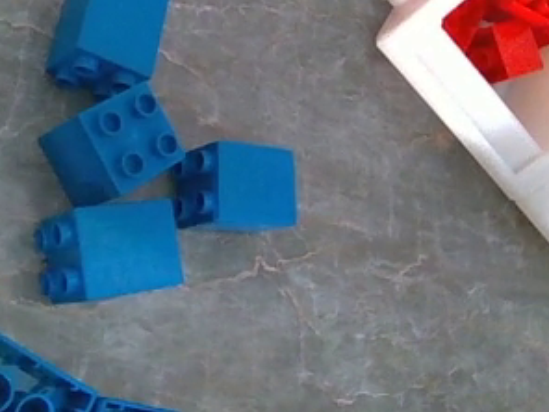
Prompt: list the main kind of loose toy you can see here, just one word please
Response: blocks

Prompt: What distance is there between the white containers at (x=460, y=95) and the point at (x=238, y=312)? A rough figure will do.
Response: Roughly 16 cm

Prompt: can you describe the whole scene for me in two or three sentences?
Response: four blue toy blocks with round studs are lying close together on a gray, marbled surface. a white container with red pieces inside is partly visible at the top right. part of another blue object with a raised edge shows at the bottom left.

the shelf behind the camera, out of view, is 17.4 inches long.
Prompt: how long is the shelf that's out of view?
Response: 17.4 inches

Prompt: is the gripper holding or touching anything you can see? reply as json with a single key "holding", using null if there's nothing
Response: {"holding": null}

